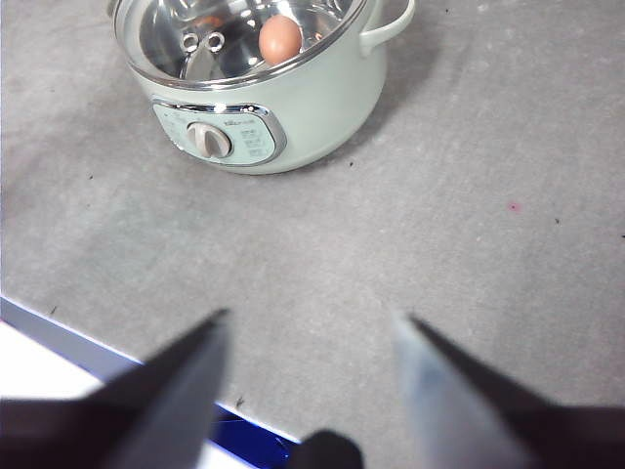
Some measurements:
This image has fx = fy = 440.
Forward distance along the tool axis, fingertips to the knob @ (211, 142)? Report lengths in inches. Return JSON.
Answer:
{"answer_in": 10.6}
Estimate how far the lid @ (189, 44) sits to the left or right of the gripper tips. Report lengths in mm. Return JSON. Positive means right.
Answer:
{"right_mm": -131}
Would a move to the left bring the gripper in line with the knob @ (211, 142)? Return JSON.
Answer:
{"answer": true}
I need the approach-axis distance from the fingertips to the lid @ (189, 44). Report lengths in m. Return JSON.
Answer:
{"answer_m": 0.373}
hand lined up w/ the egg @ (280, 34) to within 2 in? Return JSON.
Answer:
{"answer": false}
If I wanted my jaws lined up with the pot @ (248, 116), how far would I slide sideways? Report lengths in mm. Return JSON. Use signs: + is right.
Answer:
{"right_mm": -57}
